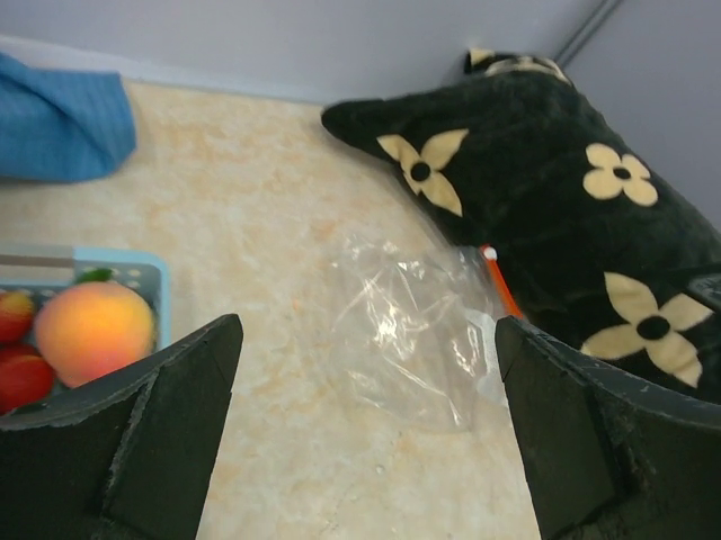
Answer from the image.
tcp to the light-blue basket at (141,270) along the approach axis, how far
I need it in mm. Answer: 137
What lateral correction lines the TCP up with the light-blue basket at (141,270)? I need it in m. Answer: left by 0.178
